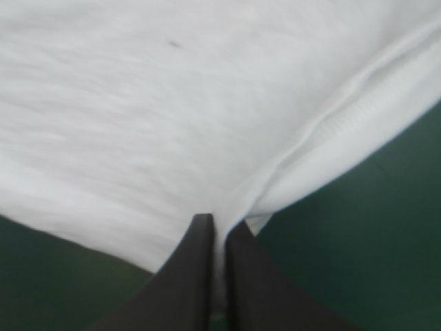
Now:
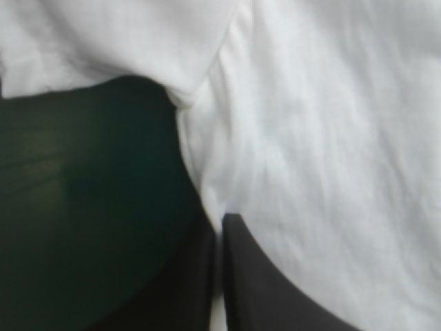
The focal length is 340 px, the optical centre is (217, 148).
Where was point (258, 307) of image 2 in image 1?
on the gripper
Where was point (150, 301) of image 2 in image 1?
on the gripper
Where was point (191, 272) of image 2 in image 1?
on the gripper
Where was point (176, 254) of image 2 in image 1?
on the gripper
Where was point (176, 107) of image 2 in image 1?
out of view
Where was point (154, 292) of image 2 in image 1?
on the gripper
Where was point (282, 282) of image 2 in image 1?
on the gripper
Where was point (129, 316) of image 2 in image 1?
on the gripper
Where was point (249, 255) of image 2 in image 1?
on the gripper
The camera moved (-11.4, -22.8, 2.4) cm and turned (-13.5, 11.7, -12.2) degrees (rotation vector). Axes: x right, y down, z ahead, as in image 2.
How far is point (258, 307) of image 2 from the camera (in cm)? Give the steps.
In image 1: it moves with the camera, so can't triangulate
Depth by eye ≈ 6.5 cm
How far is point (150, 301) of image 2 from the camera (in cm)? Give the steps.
In image 1: it moves with the camera, so can't triangulate
Depth by eye ≈ 6.8 cm
